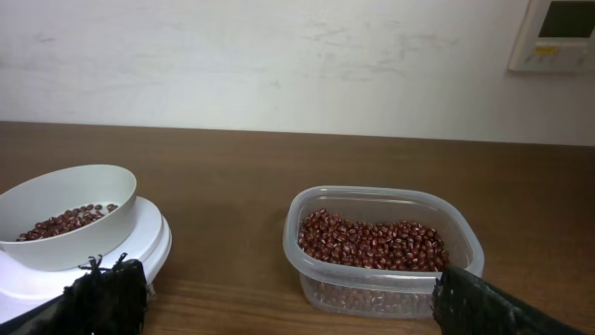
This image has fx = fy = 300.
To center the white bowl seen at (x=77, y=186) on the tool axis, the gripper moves 237 mm left and 83 mm down.
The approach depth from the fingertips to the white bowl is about 213 mm.
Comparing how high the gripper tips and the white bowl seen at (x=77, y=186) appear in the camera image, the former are lower.
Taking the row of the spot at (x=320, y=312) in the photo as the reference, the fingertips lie above it.
